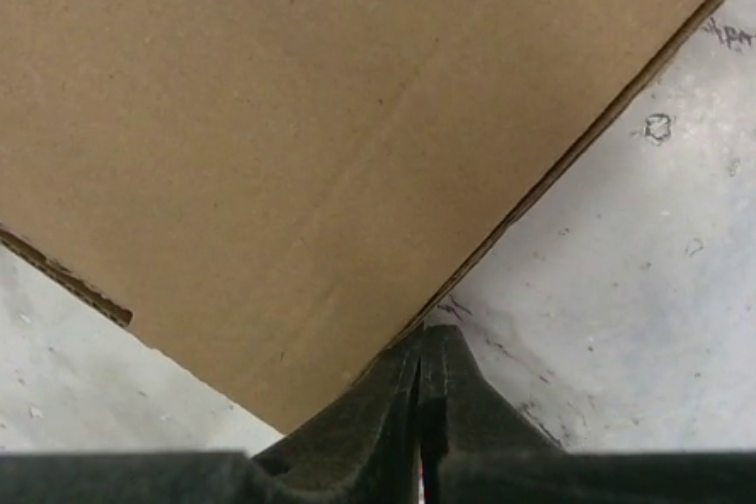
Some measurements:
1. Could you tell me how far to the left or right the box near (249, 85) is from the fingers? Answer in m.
About 0.025 m to the left.
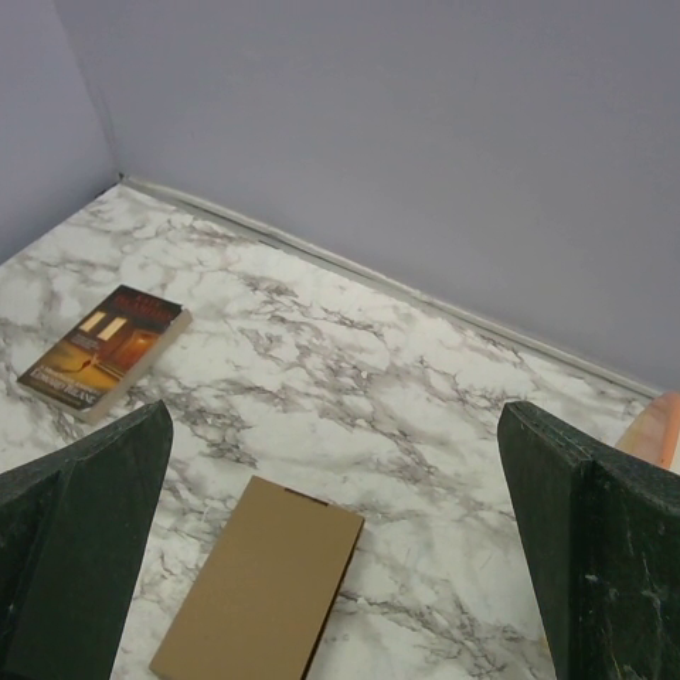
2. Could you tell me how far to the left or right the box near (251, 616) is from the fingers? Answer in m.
About 0.093 m to the left.
